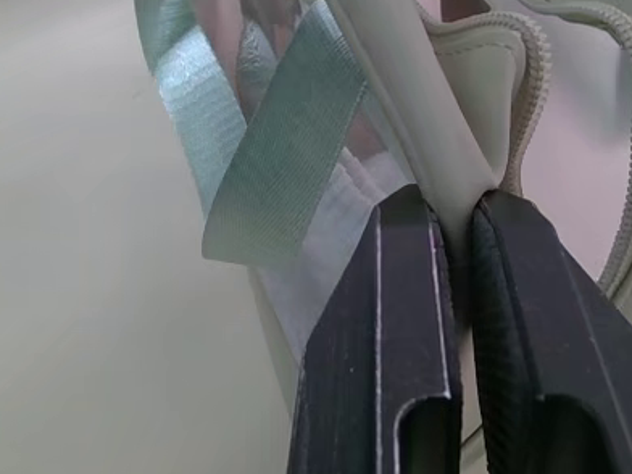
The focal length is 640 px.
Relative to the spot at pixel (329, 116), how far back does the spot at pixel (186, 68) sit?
Approx. 3.6 inches.
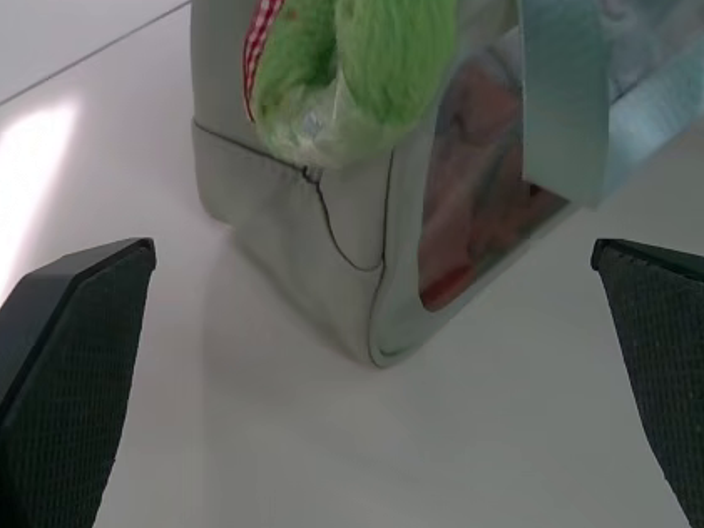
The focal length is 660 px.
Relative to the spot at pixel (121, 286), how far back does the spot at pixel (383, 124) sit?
Approx. 1.3 inches.
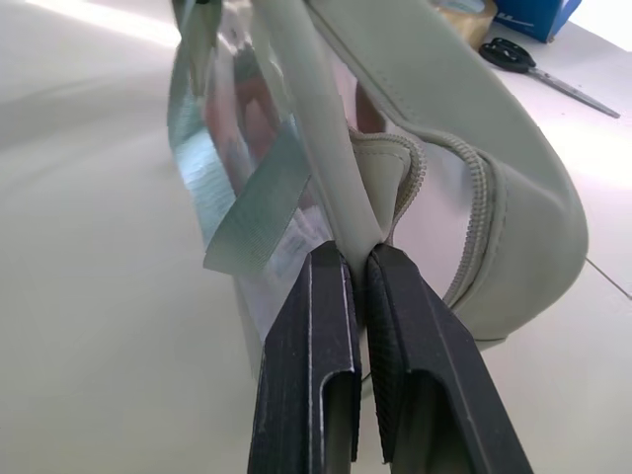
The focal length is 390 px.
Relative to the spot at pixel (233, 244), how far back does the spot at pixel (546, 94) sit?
Approx. 12.1 inches.
